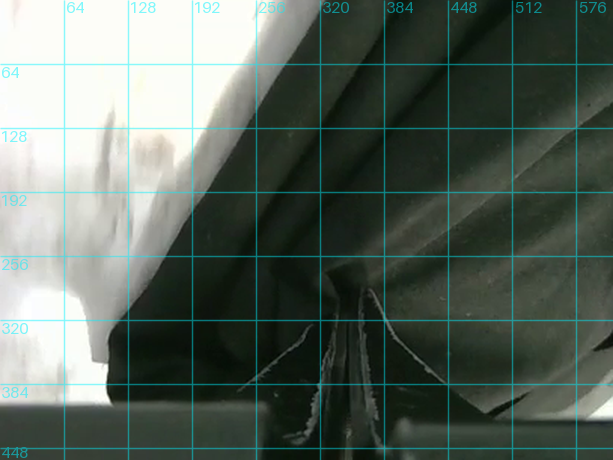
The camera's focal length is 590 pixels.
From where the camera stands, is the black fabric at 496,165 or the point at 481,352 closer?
the black fabric at 496,165
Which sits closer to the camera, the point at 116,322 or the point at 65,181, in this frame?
the point at 65,181
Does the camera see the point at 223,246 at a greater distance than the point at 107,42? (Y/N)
Y
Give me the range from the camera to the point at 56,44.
81 mm
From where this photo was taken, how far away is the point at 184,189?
107 mm
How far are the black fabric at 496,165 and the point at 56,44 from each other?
80 mm
